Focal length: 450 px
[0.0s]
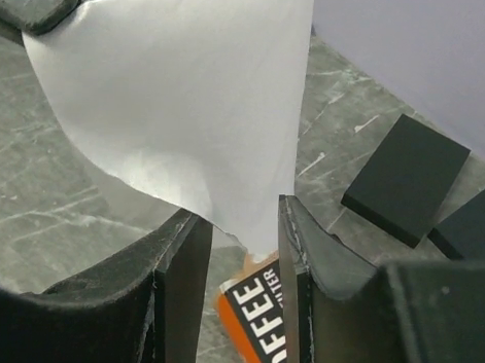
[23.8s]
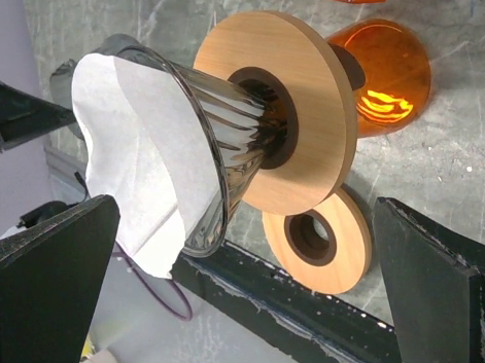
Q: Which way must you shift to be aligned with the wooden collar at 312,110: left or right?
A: Right.
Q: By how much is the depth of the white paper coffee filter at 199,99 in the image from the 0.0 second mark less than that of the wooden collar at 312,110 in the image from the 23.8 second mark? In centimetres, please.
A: 12.0 cm.
